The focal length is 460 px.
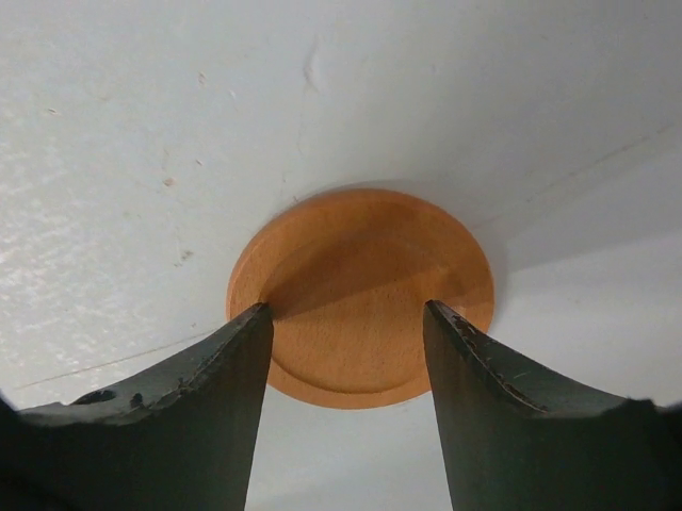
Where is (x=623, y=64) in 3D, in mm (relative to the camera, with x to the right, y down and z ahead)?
(76, -51, 121)

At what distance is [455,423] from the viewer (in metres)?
0.10

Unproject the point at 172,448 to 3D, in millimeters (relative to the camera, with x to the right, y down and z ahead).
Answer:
(-24, 28, 66)

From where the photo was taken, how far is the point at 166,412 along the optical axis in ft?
0.21

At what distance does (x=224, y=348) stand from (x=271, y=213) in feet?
0.17

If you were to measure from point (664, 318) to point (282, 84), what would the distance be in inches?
6.31

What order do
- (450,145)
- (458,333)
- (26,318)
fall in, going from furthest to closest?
(26,318)
(450,145)
(458,333)

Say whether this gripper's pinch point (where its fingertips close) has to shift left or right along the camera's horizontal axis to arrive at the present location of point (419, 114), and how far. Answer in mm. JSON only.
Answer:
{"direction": "right", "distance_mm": 20}

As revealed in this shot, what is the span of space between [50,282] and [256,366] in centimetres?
8.0

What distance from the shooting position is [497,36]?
116 millimetres

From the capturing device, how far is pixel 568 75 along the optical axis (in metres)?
0.12

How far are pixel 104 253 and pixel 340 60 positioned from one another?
9.4 centimetres

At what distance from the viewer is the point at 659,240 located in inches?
5.93

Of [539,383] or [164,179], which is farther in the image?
[164,179]

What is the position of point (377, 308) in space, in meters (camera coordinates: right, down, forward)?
(0.012, 0.018, 0.153)

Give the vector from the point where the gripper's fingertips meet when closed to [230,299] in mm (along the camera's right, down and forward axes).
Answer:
(-38, -3, 2)

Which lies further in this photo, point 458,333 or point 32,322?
point 32,322

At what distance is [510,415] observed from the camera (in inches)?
2.66

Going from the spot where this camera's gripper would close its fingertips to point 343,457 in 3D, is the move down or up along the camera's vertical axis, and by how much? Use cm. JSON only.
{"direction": "down", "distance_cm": 7.3}

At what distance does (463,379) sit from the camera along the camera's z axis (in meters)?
0.10

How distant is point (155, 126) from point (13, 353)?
0.11 meters

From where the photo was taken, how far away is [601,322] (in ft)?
0.55

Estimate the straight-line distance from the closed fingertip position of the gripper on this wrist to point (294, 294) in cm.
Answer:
1.7

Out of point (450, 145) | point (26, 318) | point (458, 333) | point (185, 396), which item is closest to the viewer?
point (185, 396)

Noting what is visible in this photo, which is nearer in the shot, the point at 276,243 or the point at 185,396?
the point at 185,396

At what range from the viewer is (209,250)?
146mm
